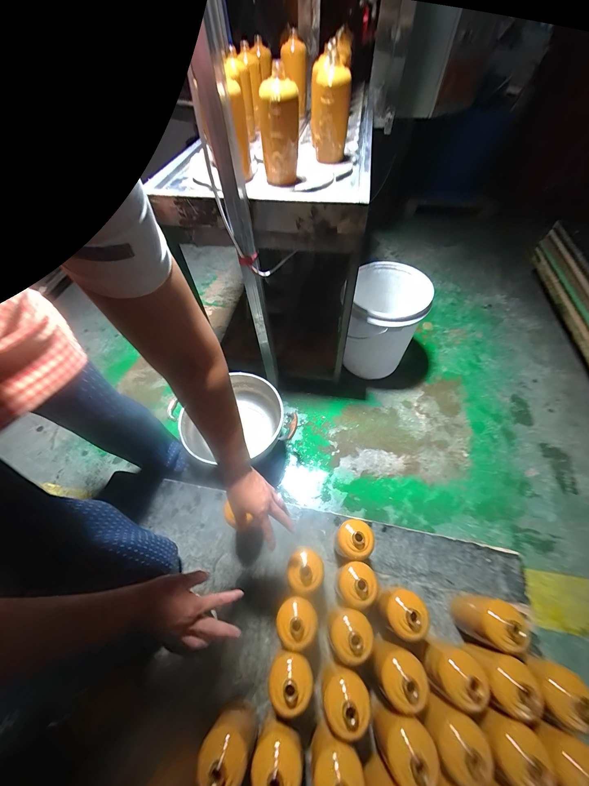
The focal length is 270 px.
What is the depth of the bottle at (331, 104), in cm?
69.3
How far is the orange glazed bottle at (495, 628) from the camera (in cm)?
58.9
